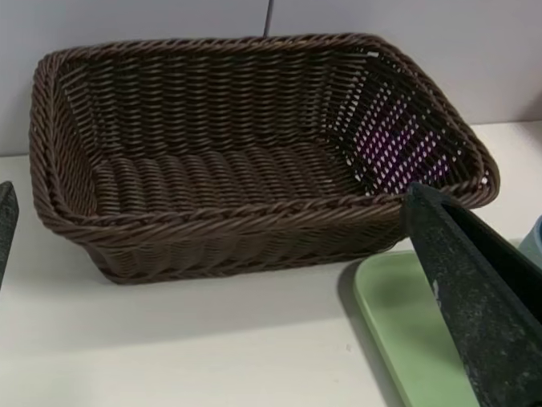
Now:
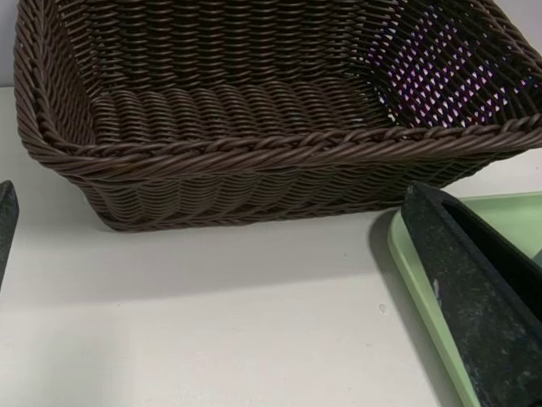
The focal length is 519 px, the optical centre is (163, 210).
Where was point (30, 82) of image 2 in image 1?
[42, 162]
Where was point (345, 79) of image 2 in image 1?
[317, 144]
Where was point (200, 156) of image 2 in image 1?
[185, 224]
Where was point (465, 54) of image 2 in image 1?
[414, 126]
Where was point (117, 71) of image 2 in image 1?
[115, 142]
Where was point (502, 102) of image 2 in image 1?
[444, 168]
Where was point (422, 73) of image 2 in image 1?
[380, 140]
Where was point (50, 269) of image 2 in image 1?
[58, 318]
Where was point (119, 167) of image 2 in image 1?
[118, 234]
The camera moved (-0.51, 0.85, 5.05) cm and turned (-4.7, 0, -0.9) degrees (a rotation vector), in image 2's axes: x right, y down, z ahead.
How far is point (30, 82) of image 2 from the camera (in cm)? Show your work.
Same point in image 1: (42, 162)
Lens distortion: small
With the camera's turn undone = (42, 162) rotated by (4.7, 0, 0.9) degrees = (42, 117)
Disparity in y = 117 − 82 = 35 px
Pixels from centre = 117 − 210 = -93 px
Depth = (focal length × move down − pixels from centre × move ahead) ÷ disparity = (519 × 0.85 − (-93) × 5.05) ÷ 35 = (441.15 − (-469.65)) ÷ 35 = 910.8 ÷ 35 = 26.0 cm
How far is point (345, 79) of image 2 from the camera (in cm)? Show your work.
Same point in image 1: (317, 144)
Lens distortion: small
With the camera's turn undone = (317, 144) rotated by (4.7, 0, 0.9) degrees = (320, 103)
Disparity in x = 320 − 345 = -25 px
Pixels from centre = 320 − 163 = 157 px
Depth = (focal length × move right − pixels from centre × move ahead) ÷ disparity = (519 × (-0.51) − 157 × 5.05) ÷ (-25) = (-264.69 − 792.85) ÷ (-25) = -1057.54 ÷ (-25) = 42.3 cm
